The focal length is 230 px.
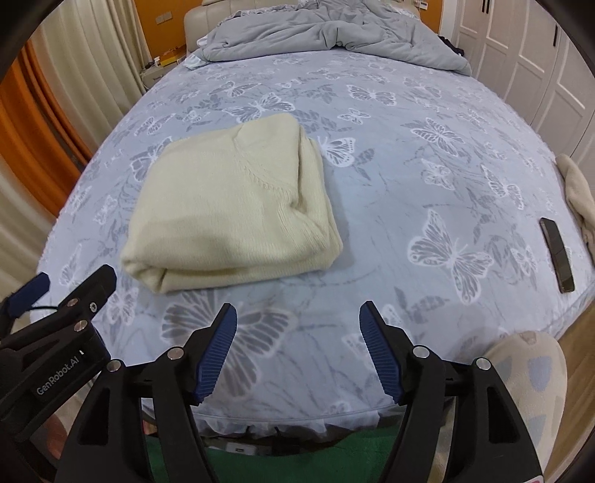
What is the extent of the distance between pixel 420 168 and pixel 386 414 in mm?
355

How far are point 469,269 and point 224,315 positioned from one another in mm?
290

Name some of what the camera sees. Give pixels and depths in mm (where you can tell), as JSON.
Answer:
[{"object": "dark phone", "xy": [558, 249]}, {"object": "cream knitted garment", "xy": [234, 211], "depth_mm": 219}, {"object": "crumpled grey duvet", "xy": [327, 33]}, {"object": "cream cloth", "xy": [580, 193]}, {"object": "butterfly-print bed sheet", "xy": [427, 167], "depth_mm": 326}]

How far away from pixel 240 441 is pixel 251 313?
220mm

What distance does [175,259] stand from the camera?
0.201m

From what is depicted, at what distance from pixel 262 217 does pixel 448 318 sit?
0.232m

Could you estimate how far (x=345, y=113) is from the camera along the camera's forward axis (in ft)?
1.366

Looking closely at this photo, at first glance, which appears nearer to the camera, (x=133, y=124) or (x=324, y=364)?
(x=324, y=364)

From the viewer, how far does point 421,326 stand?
8.41 inches

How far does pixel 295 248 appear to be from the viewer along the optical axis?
19.9 cm

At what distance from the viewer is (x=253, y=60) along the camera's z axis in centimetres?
70.8

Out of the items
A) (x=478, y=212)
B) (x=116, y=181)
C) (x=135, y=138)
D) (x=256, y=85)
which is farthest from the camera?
(x=256, y=85)

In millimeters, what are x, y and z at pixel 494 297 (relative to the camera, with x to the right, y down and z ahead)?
(253, 61, 214)

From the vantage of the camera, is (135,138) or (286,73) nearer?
(135,138)

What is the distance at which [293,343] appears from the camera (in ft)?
0.712

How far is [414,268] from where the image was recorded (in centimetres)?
24.6

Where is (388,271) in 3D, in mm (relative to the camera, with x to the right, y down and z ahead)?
(101, 25, 247)

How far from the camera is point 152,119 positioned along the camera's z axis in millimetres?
496
